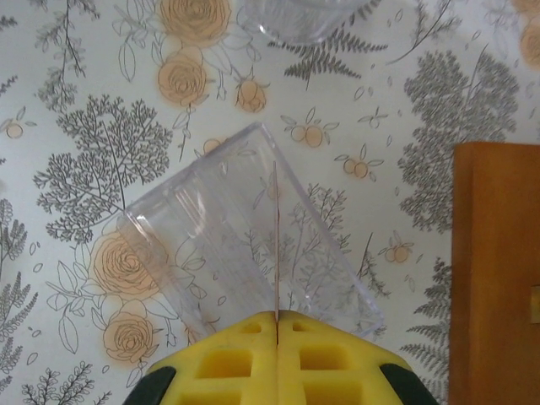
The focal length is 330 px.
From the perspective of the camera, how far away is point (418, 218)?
0.713 ft

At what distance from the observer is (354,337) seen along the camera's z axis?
0.074 meters

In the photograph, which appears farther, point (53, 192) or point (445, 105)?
point (445, 105)

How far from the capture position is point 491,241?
0.210 m

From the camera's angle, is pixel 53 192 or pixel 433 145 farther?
pixel 433 145

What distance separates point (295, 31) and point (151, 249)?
0.485 ft

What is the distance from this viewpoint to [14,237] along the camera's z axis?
6.67 inches

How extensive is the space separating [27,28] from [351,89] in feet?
0.597

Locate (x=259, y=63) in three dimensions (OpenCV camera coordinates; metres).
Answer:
(-0.008, -0.082, 0.195)

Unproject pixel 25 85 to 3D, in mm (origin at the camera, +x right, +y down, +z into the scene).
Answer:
(-129, -61, 170)

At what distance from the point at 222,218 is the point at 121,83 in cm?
9.3

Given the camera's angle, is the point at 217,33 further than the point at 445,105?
No

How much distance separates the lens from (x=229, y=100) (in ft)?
0.628

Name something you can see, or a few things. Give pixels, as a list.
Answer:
- clear plastic tray [195, 254]
- credit card [276, 245]

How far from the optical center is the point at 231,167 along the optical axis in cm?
19.2

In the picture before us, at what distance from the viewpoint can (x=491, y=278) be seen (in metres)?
0.211

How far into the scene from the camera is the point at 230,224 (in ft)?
0.630

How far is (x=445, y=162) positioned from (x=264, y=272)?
0.141 meters
